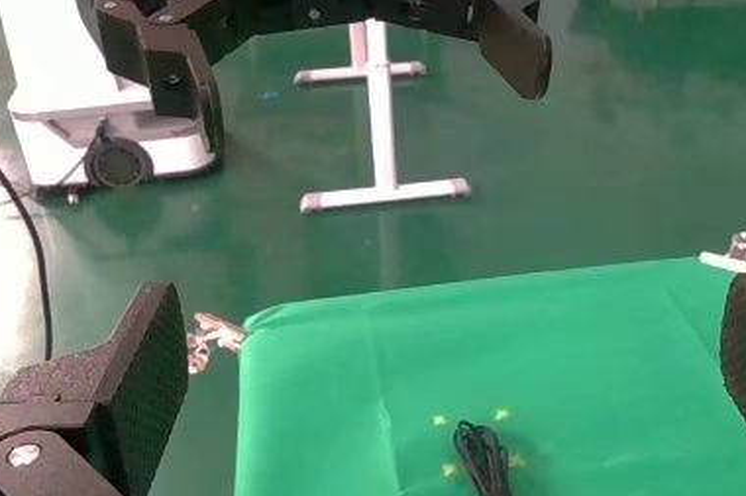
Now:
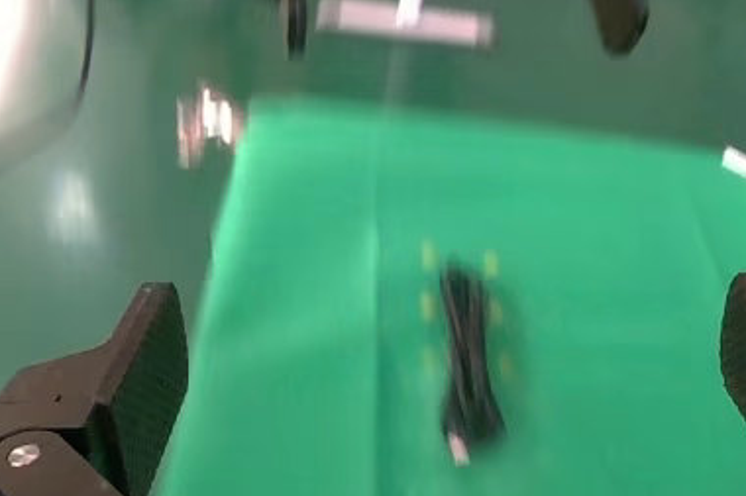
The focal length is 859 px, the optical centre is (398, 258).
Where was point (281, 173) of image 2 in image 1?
[285, 363]
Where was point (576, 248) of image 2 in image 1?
[582, 376]
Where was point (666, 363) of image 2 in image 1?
[696, 471]
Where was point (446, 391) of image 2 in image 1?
out of view
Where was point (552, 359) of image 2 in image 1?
[582, 493]
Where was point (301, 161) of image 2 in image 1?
[303, 352]
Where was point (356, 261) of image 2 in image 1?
[372, 438]
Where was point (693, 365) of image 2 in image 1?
[724, 467]
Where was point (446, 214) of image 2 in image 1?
[451, 372]
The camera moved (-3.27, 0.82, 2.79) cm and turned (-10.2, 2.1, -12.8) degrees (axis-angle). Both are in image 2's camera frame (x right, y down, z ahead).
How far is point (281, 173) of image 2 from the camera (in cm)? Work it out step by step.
Same point in image 1: (285, 363)
Lens distortion: small
With the camera's turn undone = (285, 363) rotated by (10.2, -2.1, 12.8) degrees = (250, 180)
Disparity in x = 250 - 281 = -31 px
Pixels from centre = 250 - 398 = -148 px
Depth = (focal length * move right - pixels from centre * move ahead) / disparity = (859 * (-3.27) - (-148) * 2.79) / (-31) = (-2808.93 - (-412.92)) / (-31) = -2396.01 / (-31) = 77.3 cm
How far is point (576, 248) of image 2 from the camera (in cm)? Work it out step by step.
Same point in image 1: (582, 376)
Lens distortion: small
With the camera's turn undone = (582, 376) rotated by (10.2, -2.1, 12.8) degrees = (534, 257)
Disparity in x = 534 - 576 = -42 px
Pixels from centre = 534 - 398 = 136 px
Depth = (focal length * move right - pixels from centre * move ahead) / disparity = (859 * (-3.27) - 136 * 2.79) / (-42) = (-2808.93 - 379.44) / (-42) = -3188.37 / (-42) = 75.9 cm
